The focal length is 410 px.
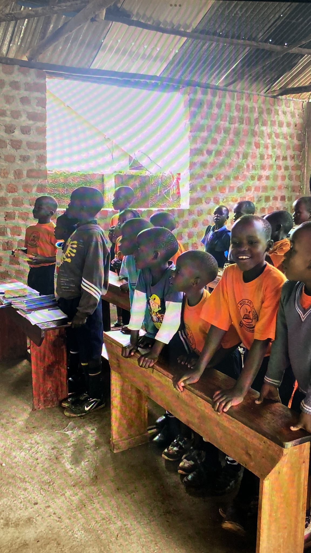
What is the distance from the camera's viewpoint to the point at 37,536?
6.50 ft

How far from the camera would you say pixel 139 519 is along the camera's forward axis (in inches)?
82.4

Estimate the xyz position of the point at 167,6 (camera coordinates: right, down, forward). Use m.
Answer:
(0.15, -3.30, 5.07)

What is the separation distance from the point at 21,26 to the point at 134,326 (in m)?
4.16

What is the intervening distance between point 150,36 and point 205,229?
2.95 metres

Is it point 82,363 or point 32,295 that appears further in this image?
point 32,295

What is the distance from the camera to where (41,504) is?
221 cm

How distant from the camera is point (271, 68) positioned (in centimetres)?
666

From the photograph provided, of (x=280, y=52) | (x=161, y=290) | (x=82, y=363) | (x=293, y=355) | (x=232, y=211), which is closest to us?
(x=293, y=355)

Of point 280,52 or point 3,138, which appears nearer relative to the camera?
point 3,138

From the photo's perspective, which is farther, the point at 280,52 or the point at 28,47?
the point at 280,52

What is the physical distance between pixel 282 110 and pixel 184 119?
2.08 metres

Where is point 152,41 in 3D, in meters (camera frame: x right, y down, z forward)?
(-0.03, -3.15, 5.57)

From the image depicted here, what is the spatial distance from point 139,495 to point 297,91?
6.97 metres

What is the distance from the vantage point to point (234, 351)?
94.4 inches

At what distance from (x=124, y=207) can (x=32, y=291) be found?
1.40 meters

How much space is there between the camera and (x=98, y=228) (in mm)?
3115

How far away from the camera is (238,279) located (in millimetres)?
1988

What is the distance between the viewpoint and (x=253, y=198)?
7.45 m

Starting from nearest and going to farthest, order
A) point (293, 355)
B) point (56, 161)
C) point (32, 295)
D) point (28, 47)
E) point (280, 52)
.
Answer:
point (293, 355) → point (32, 295) → point (28, 47) → point (280, 52) → point (56, 161)

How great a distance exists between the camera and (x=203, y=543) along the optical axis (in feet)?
6.36

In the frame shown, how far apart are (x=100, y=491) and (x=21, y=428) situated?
3.06 feet

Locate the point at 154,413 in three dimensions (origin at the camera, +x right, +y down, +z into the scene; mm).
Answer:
(-9, 1048, 3168)
